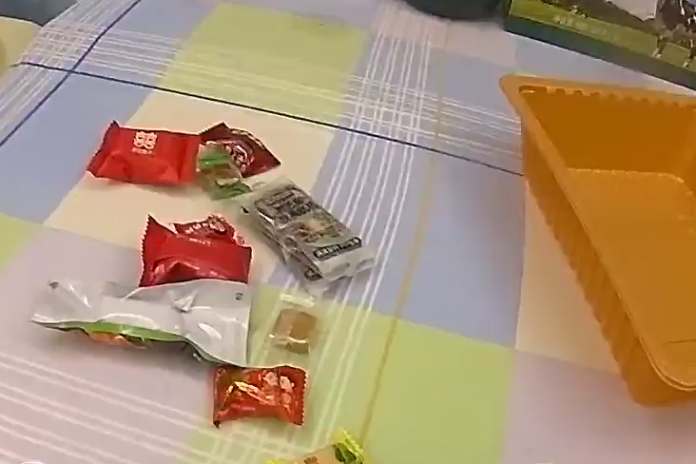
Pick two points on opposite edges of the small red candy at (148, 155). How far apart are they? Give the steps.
True size ~ 6.5 cm
Opposite edges: (98, 148), (195, 163)
Size in pixels = sqrt((195 - 98)**2 + (163 - 148)**2) = 98 px
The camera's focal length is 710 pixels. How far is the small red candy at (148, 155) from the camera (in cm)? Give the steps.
Depth = focal length * true size / size in pixels = 710 * 6.5 / 98 = 47.1 cm
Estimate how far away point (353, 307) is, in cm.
40.4
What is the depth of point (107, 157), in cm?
44.3
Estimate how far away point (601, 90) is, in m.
0.486
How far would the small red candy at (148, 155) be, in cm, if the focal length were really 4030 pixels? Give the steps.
Depth = focal length * true size / size in pixels = 4030 * 6.5 / 98 = 267.3 cm
